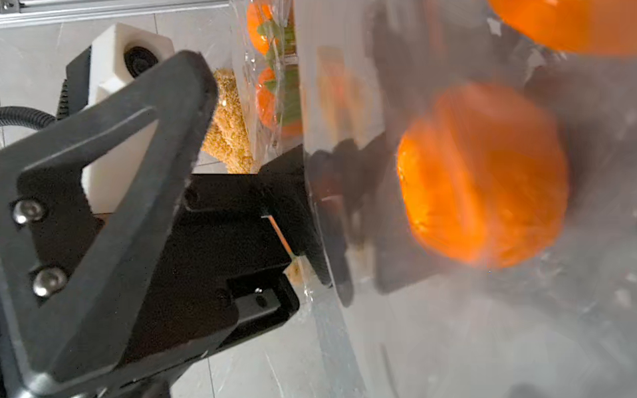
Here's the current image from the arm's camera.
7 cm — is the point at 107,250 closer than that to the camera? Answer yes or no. no
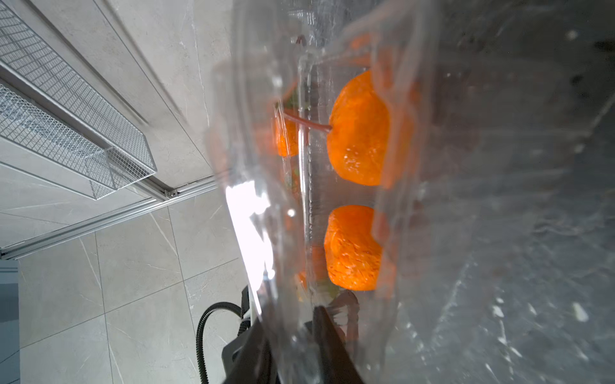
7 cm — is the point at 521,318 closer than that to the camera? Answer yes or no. no
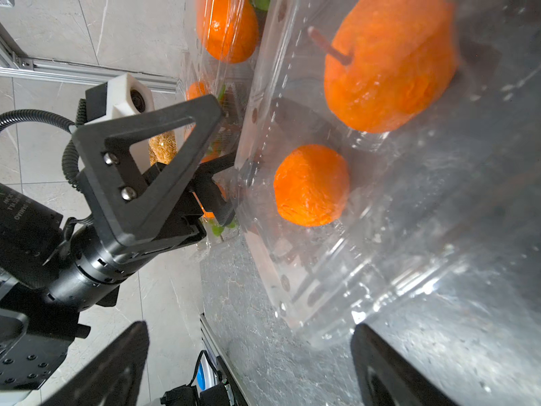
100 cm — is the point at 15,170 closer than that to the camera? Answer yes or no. yes
